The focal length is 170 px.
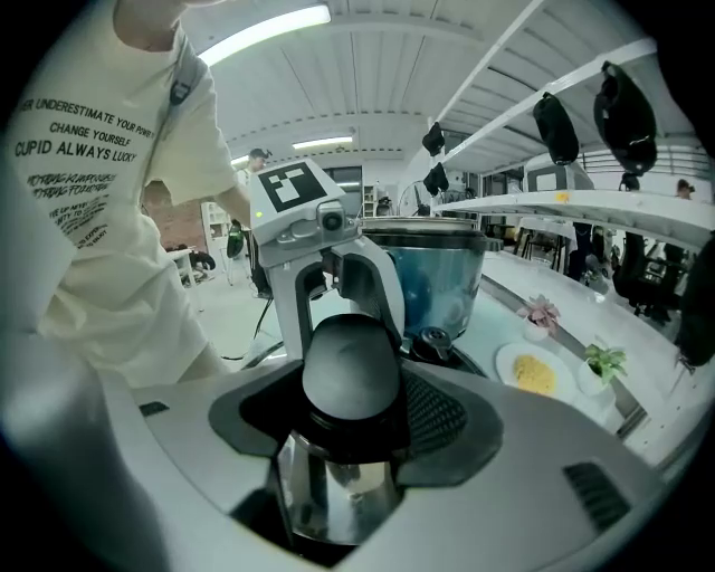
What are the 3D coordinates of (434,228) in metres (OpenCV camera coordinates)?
(0.105, -0.071, 0.207)

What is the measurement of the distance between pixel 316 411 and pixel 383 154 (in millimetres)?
5411

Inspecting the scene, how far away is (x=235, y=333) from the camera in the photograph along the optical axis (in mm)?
1415

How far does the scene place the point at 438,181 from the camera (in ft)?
4.276

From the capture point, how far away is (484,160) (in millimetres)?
1018

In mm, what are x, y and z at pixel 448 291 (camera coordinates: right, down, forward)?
(135, 13, 225)

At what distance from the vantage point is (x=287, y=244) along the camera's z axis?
0.480ft

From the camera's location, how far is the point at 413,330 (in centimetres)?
24.7

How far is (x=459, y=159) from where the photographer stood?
1085mm

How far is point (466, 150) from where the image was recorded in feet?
2.953

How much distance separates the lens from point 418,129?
8.605 feet

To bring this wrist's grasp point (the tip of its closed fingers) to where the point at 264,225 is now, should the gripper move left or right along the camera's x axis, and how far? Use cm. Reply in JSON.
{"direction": "left", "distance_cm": 7.0}

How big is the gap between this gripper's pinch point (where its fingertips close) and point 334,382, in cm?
3.0

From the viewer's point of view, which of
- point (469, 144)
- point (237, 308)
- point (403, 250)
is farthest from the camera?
point (237, 308)

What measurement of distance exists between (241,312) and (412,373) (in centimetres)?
223.1

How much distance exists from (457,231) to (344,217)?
0.522 feet

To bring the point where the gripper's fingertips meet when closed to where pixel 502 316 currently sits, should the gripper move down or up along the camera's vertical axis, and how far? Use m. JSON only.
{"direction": "down", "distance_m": 0.035}

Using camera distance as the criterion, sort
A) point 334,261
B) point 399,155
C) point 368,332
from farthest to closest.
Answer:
1. point 399,155
2. point 334,261
3. point 368,332

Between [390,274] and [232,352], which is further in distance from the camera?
[232,352]

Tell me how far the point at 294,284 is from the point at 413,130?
4.258 metres

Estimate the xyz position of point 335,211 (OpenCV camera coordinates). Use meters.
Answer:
(-0.017, -0.063, 0.145)

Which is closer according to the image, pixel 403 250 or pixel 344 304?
pixel 403 250

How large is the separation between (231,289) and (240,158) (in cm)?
300.4

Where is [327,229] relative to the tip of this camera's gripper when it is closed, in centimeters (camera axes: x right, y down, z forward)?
(-1.8, -10.2, 4.6)

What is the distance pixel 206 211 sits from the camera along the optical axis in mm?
3740

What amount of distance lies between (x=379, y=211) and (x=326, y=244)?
4387 millimetres

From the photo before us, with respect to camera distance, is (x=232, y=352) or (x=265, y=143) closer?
(x=232, y=352)
